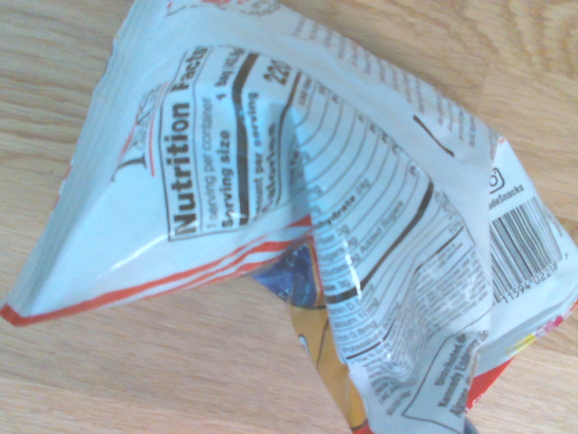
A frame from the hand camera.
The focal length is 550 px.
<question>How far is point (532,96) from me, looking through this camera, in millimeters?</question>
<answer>about 206 mm</answer>
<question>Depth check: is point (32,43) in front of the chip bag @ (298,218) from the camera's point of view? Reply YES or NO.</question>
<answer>NO</answer>
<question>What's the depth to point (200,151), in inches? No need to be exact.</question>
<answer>about 4 in</answer>
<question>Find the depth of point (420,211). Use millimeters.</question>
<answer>about 127 mm</answer>
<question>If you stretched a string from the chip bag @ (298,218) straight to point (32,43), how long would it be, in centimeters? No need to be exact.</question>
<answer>about 11 cm</answer>
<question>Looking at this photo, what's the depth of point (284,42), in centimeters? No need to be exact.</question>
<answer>about 13 cm</answer>
